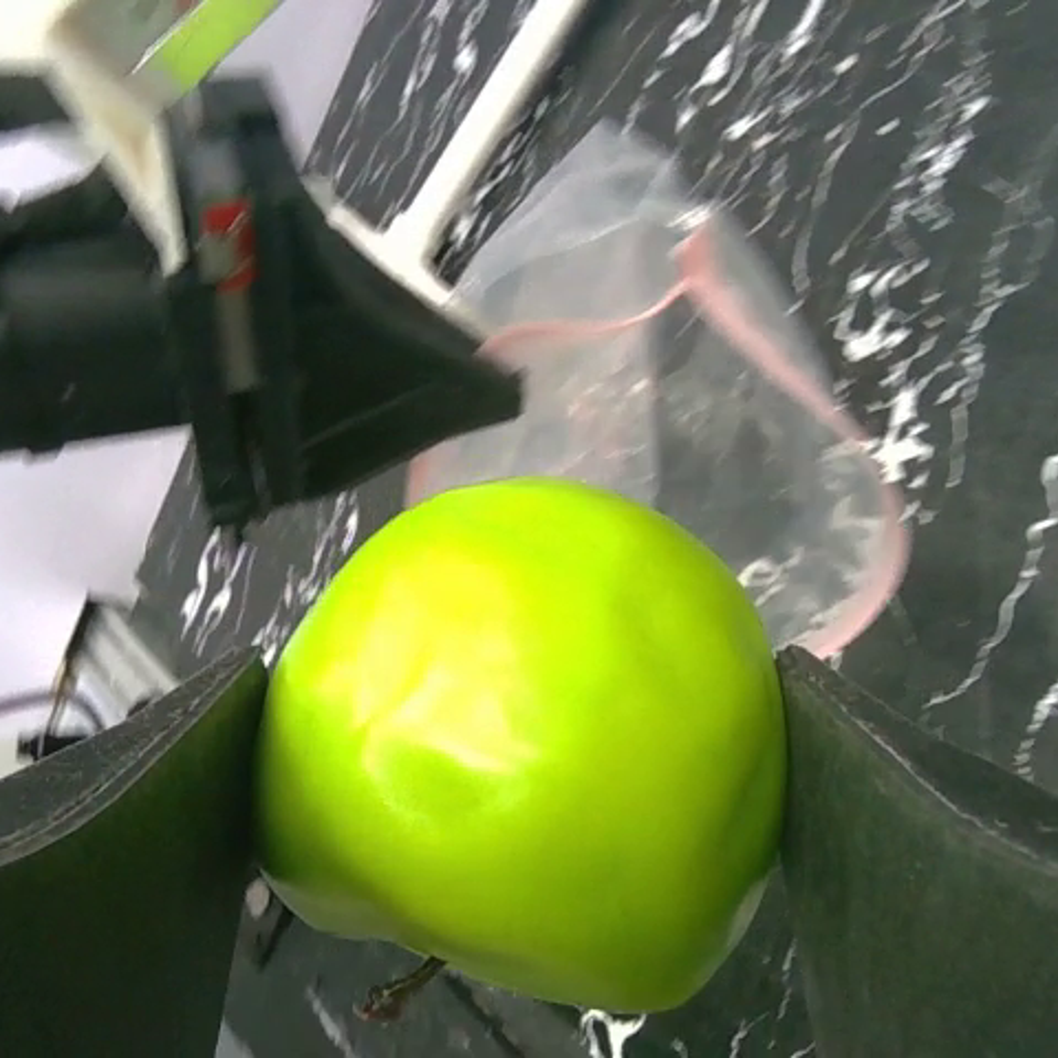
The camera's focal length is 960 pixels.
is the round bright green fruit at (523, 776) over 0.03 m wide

yes

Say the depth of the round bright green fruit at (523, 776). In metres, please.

0.107

